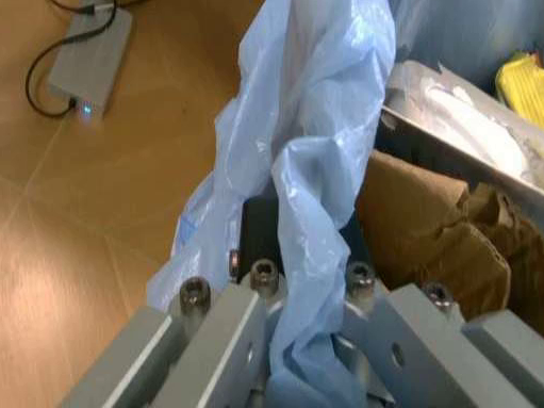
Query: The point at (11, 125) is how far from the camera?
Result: The camera is 823 millimeters from the point at (11, 125).
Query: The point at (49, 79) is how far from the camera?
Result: The camera is 851 millimeters from the point at (49, 79).
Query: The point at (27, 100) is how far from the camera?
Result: The camera is 851 millimeters from the point at (27, 100).
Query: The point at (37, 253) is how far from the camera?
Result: The camera is 781 millimeters from the point at (37, 253).
